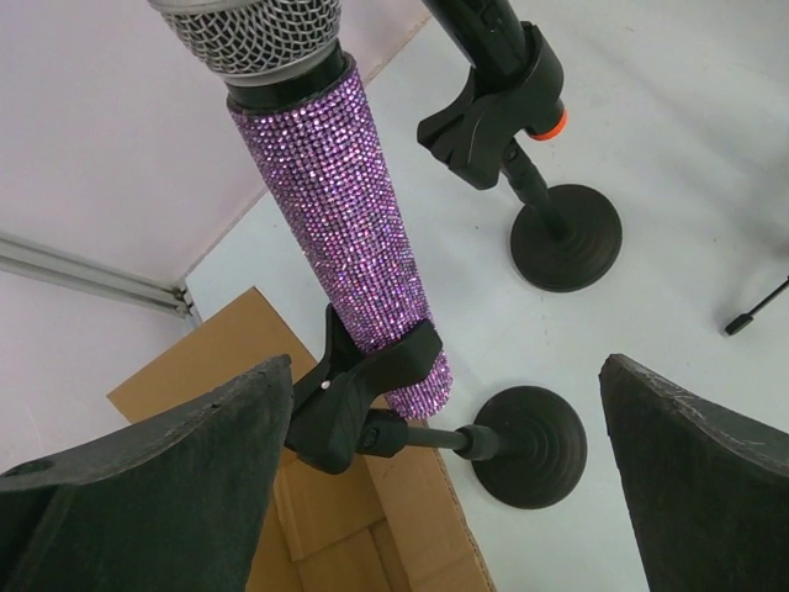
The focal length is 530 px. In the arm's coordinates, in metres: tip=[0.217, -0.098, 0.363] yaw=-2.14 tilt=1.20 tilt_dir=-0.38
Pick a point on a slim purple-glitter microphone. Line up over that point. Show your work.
Slim purple-glitter microphone: at (264, 42)
Spot straight below the gripper: (631, 425)
Offset right in the image ≈ -0.023 m
Offset up in the image ≈ 0.073 m
Image right, in the arm's axes = (cos(yaw), sin(yaw)) = (cos(-2.14), sin(-2.14)) = (-0.539, -0.842)
Image up, in the arm's axes = (-sin(yaw), cos(yaw)) = (0.842, -0.539)
Move = offset right × image right + offset up × image up = -0.023 × (-0.539, -0.842) + 0.073 × (0.842, -0.539) = (0.074, -0.020) m
Goal = tip + move = (0.217, -0.098) + (0.074, -0.020) = (0.291, -0.118) m
Distance to move = √(0.074² + (-0.020)²) = 0.077 m
Lined up already (within 0.02 m)? 0.077 ≥ 0.02, so no
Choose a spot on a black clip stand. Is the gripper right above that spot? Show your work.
Black clip stand: at (522, 443)
Spot straight below the gripper: (631, 425)
Offset right in the image ≈ -0.095 m
Offset up in the image ≈ -0.015 m
Image right, in the arm's axes = (cos(yaw), sin(yaw)) = (cos(-2.14), sin(-2.14)) = (-0.539, -0.842)
Image up, in the arm's axes = (-sin(yaw), cos(yaw)) = (0.842, -0.539)
Move = offset right × image right + offset up × image up = -0.095 × (-0.539, -0.842) + (-0.015) × (0.842, -0.539) = (0.039, 0.088) m
Goal = tip + move = (0.217, -0.098) + (0.039, 0.088) = (0.256, -0.010) m
Distance to move = √(0.039² + 0.088²) = 0.096 m
Lined up (within 0.02 m)? 0.096 ≥ 0.02, so no
